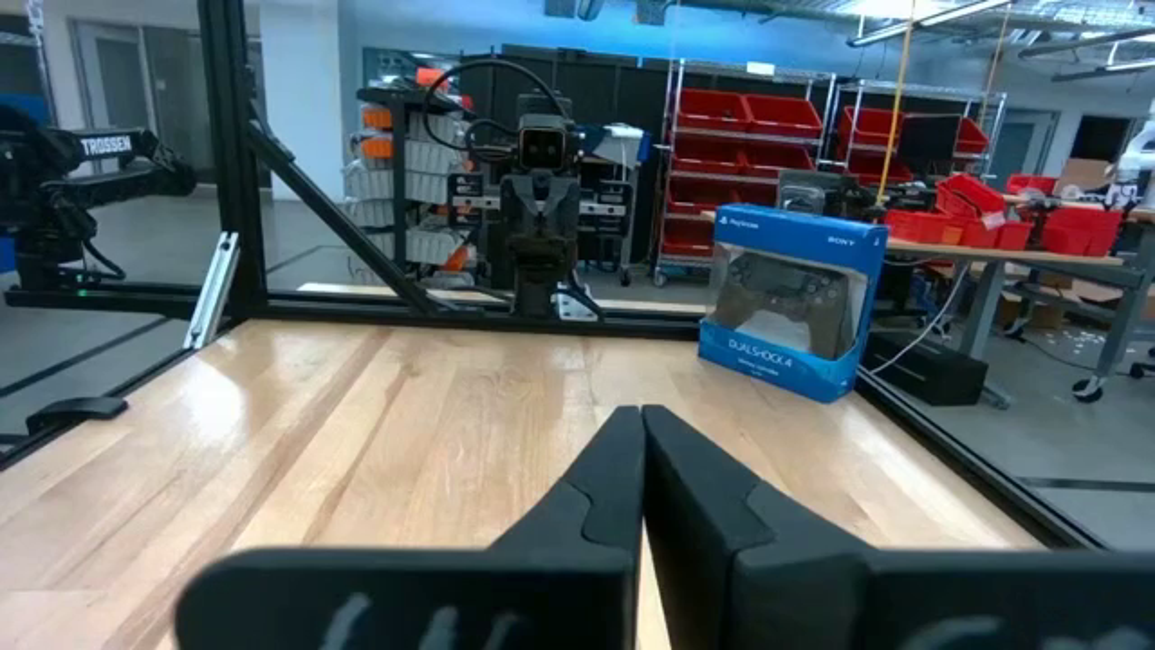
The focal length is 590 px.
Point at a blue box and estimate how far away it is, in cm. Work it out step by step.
Pixel: (796, 260)
Endpoints: (776, 383), (803, 216)
Apparent size = √((803 − 776)² + (383 − 216)²) = 169 px
Real size ≈ 17.6 cm
Distance from the camera = focal length × real size ÷ apparent size = 590 × 17.6 ÷ 169 = 61.4 cm
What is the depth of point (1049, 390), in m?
2.54
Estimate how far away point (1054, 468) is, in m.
1.88
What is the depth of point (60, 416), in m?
0.46
